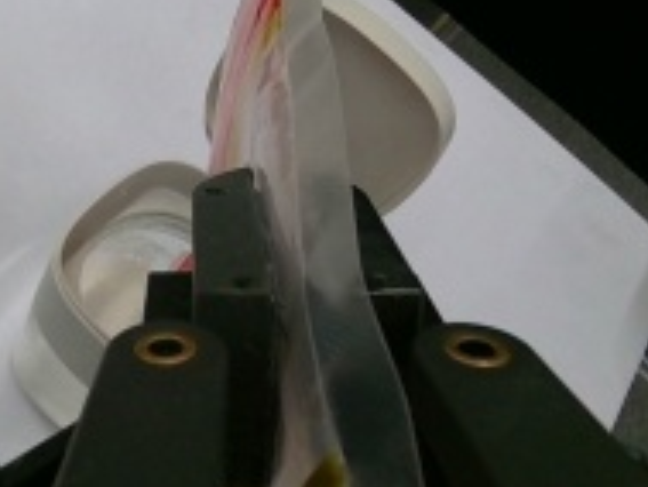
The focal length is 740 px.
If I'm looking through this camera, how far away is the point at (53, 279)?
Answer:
In this image, the depth of the point at (53, 279) is roughly 216 mm.
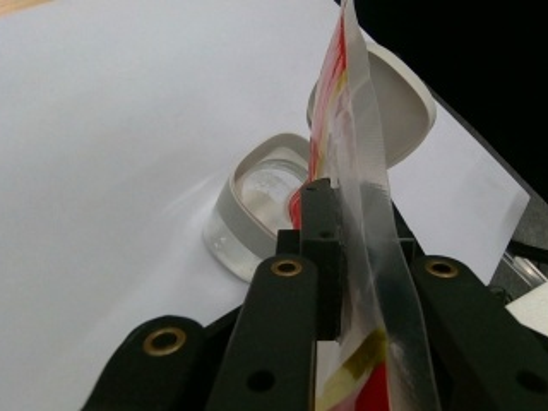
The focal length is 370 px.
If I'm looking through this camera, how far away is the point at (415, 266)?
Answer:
In this image, the depth of the point at (415, 266) is roughly 75 mm.
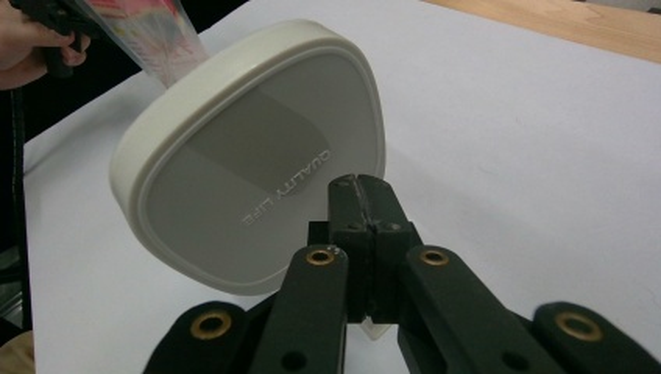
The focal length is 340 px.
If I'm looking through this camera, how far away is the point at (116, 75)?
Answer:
In this image, the depth of the point at (116, 75) is roughly 562 mm.
